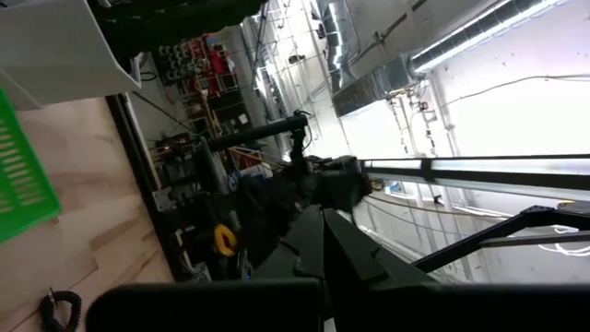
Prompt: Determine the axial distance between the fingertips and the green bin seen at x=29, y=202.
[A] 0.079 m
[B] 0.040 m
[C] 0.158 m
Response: [C] 0.158 m

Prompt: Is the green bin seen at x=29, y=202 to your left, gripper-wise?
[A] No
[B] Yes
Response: [B] Yes

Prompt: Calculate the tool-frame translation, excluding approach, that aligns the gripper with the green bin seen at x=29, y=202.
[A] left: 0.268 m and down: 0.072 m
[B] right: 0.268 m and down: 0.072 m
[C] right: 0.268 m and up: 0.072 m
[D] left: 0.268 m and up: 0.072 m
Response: [A] left: 0.268 m and down: 0.072 m

